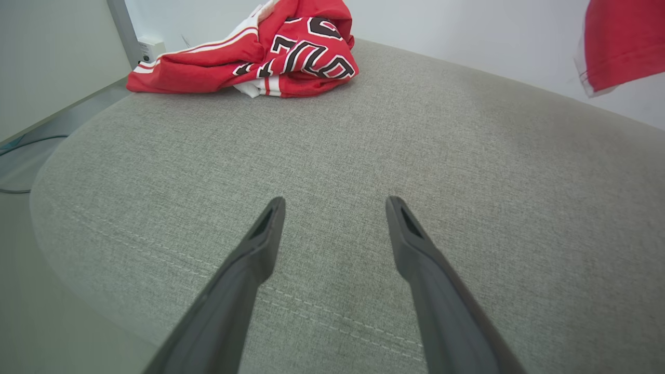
<question>How far back from the lens is the surface at x=515, y=90?
A. 0.495 m
B. 0.314 m</question>
<answer>B</answer>
<question>What's the range from the camera to the surface at x=199, y=190?
A. 0.054 m
B. 0.118 m
C. 0.080 m
D. 0.175 m</question>
<answer>D</answer>
<question>Depth of the surface at x=79, y=289 from the viewer?
A. 0.048 m
B. 0.093 m
C. 0.179 m
D. 0.025 m</question>
<answer>C</answer>
<question>What's the depth to the surface at x=320, y=108?
A. 0.847 m
B. 0.444 m
C. 0.232 m</question>
<answer>C</answer>
